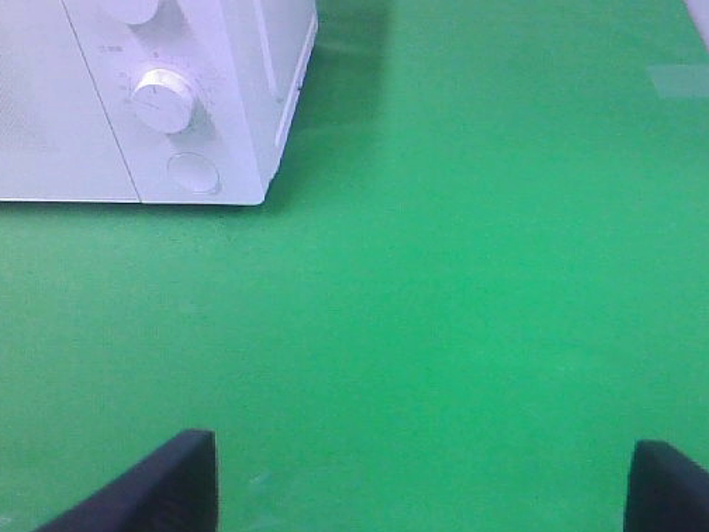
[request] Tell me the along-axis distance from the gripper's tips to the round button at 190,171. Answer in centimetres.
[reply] Looks like 40.9 cm.
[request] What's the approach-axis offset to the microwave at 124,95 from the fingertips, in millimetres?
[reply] 385 mm from the fingertips.
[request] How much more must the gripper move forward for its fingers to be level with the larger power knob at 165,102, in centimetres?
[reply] 36.7 cm more.
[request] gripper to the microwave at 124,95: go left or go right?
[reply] I'd say left.
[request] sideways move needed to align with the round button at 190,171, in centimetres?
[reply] 16.3 cm left, roughly.
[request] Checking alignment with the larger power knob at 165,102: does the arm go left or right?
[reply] Left, no doubt.
